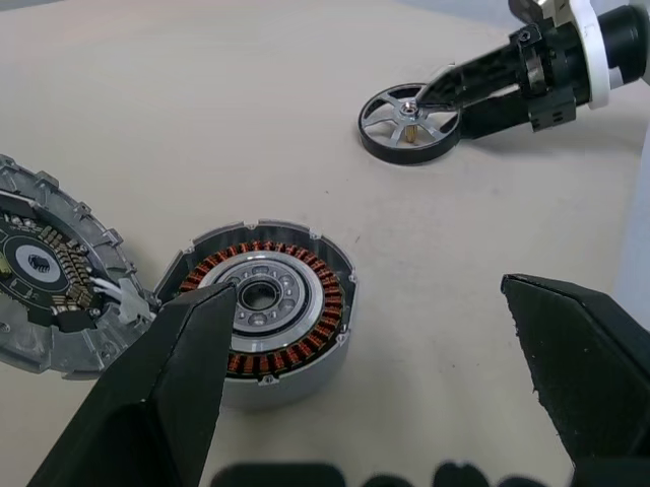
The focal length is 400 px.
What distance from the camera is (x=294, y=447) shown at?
0.16m

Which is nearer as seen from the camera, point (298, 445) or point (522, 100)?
point (298, 445)

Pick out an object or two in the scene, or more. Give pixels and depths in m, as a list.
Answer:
- housing [266, 305]: 0.177 m

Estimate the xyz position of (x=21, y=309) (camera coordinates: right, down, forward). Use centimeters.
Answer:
(-7.9, 1.7, 10.3)

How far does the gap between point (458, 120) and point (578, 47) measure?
79mm

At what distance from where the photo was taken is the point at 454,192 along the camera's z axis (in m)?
0.28

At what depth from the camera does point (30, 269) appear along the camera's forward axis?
120 millimetres

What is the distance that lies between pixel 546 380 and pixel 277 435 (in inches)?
4.31

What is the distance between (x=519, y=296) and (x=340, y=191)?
0.600 ft

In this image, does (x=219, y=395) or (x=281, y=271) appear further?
(x=281, y=271)

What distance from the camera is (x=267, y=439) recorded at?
0.517 feet

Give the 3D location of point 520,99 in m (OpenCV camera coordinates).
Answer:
(0.128, -0.097, 0.263)

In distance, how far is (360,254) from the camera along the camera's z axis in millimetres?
230

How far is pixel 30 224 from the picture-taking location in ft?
0.43

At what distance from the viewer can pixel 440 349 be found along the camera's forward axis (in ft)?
0.63

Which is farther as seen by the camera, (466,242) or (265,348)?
(466,242)

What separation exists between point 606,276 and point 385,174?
0.15 m

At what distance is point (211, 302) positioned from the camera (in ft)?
0.28
